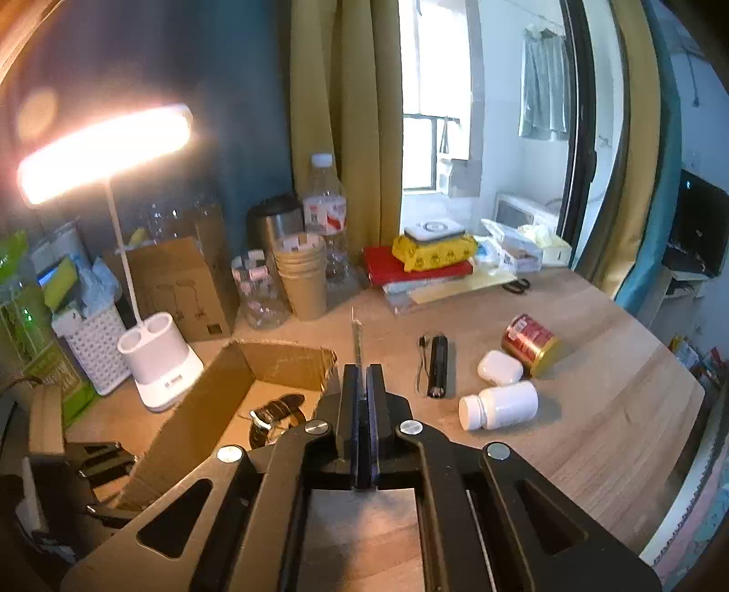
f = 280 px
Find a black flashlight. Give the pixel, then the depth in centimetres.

(438,367), 30.7 centimeters

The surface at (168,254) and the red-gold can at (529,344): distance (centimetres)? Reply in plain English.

The direct distance between the surface at (168,254) and the red-gold can at (529,344) works out to 44.5 centimeters.

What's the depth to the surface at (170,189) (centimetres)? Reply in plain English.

The camera's distance to the surface at (170,189) comes out to 33.6 centimeters.

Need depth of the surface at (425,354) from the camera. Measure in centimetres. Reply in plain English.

Along the camera's viewing axis, the surface at (425,354) is 34.8 centimeters out.

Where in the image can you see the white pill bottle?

(499,405)

